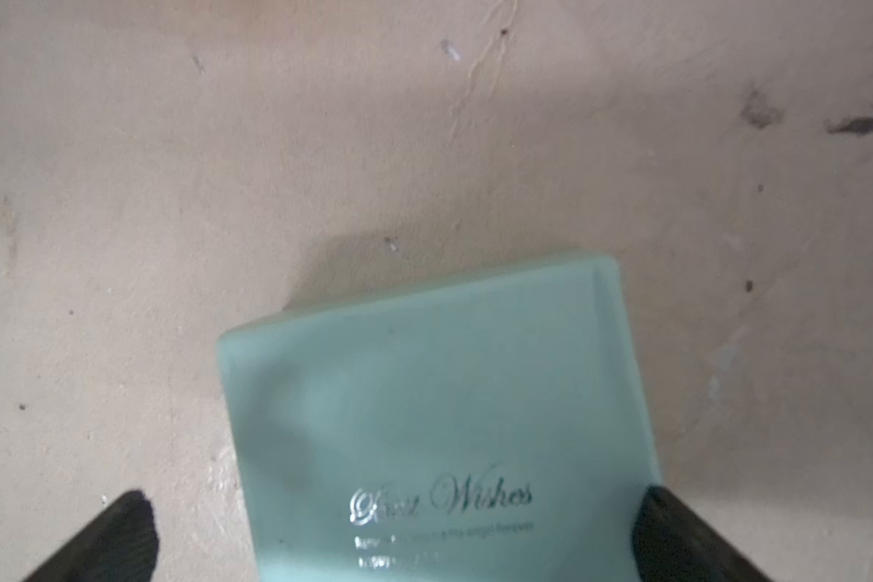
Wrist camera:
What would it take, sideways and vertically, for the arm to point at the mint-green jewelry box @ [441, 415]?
Right by 1.0cm / up by 0.9cm.
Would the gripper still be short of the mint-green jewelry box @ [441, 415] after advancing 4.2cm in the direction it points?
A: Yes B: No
B
